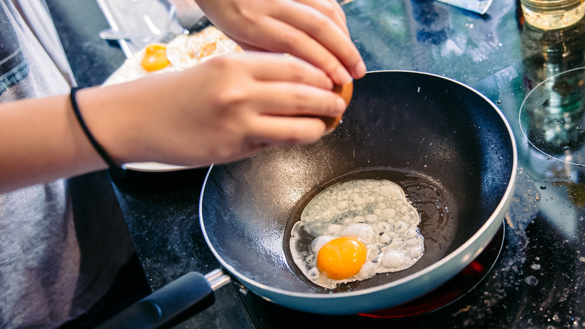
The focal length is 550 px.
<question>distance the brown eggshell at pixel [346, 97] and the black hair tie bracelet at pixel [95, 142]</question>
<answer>Approximately 6.4 in.</answer>
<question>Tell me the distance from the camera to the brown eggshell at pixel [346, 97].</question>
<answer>Approximately 14.6 in.</answer>
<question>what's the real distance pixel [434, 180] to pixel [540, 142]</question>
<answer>Approximately 3.6 in.</answer>
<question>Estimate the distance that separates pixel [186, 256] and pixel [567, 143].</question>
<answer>Approximately 13.0 in.</answer>
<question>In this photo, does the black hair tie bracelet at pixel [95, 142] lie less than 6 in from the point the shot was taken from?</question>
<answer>No.</answer>
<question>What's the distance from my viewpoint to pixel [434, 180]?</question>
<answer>Approximately 19.1 in.</answer>
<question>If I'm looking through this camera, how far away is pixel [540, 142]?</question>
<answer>Approximately 18.0 in.</answer>
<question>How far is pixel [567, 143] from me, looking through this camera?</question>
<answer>Approximately 17.6 in.</answer>
